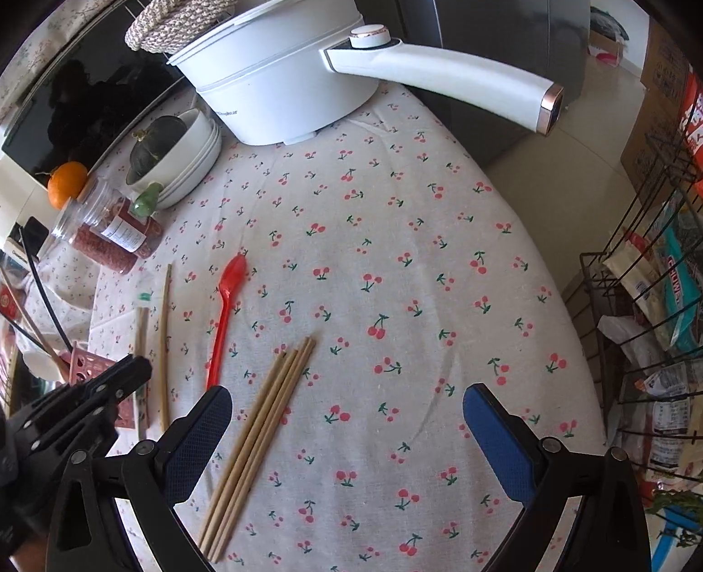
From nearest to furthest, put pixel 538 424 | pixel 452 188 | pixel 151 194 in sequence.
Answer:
1. pixel 538 424
2. pixel 452 188
3. pixel 151 194

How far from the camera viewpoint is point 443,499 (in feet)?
0.421

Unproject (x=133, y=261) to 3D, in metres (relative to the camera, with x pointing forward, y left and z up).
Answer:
(0.321, 0.320, 0.043)

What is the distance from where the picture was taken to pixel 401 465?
0.481ft

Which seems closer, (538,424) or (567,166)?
(538,424)

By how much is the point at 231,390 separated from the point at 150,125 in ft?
1.251

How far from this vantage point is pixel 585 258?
249 millimetres

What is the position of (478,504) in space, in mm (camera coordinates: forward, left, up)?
(119, -79, -131)

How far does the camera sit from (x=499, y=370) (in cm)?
15.3

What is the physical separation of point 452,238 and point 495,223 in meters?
0.039

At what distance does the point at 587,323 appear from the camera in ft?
0.802

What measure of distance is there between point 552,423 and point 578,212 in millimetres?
621

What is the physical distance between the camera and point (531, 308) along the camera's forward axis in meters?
0.161

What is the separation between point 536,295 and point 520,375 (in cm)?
5.7

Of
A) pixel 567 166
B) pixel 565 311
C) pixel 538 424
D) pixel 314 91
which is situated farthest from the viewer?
pixel 567 166

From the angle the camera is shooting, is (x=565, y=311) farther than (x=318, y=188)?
No

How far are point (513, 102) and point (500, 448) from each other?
7.39 inches

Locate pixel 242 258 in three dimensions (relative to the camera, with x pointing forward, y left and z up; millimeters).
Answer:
(253, 103, 27)

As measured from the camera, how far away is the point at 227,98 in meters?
0.232

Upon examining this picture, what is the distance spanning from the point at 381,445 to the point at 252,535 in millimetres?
135

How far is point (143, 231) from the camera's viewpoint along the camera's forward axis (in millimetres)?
289

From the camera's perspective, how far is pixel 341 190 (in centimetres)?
25.3

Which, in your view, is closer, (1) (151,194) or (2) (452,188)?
(2) (452,188)
